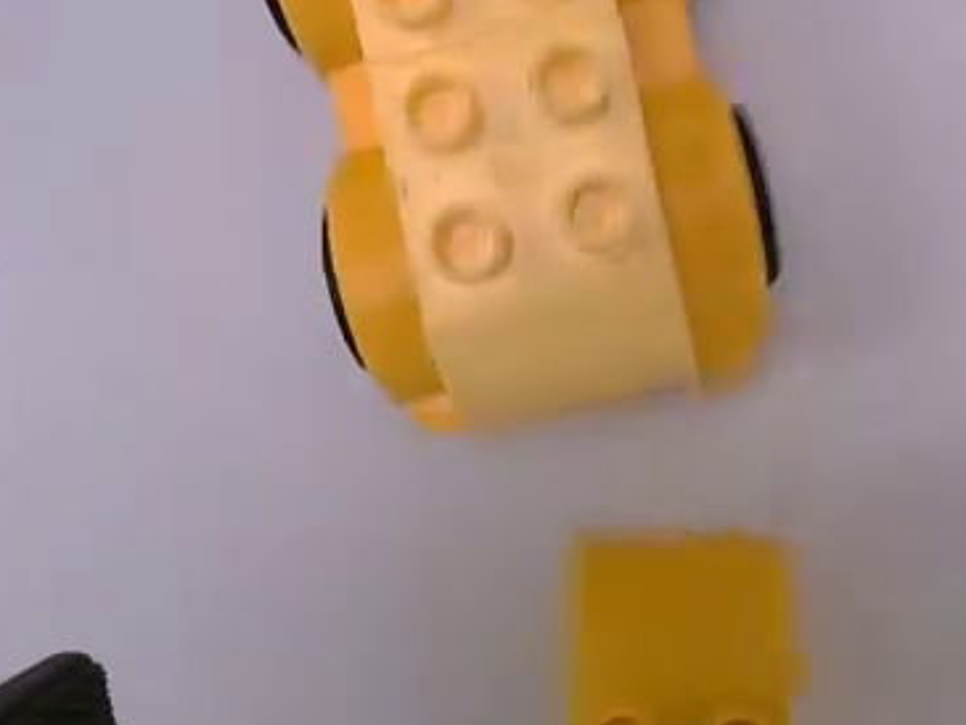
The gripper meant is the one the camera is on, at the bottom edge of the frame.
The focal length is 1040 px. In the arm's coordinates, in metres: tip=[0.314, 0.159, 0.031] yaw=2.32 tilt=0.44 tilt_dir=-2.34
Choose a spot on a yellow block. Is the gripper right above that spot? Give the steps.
Yellow block: pixel (686, 652)
Spot straight below the gripper: (622, 551)
Offset right in the image ≈ 0.009 m
Offset up in the image ≈ -0.011 m
Image right, in the arm's axes = (cos(yaw), sin(yaw)) = (cos(2.32), sin(2.32)) = (-0.681, 0.732)
Image up, in the arm's axes = (-sin(yaw), cos(yaw)) = (-0.732, -0.681)
Move = offset right × image right + offset up × image up = 0.009 × (-0.681, 0.732) + (-0.011) × (-0.732, -0.681) = (0.002, 0.014) m
Goal = tip + move = (0.314, 0.159) + (0.002, 0.014) = (0.316, 0.173) m
Length of the move = √(0.002² + 0.014²) = 0.014 m
Lined up (within 0.02 m)? 0.014 < 0.02, so yes
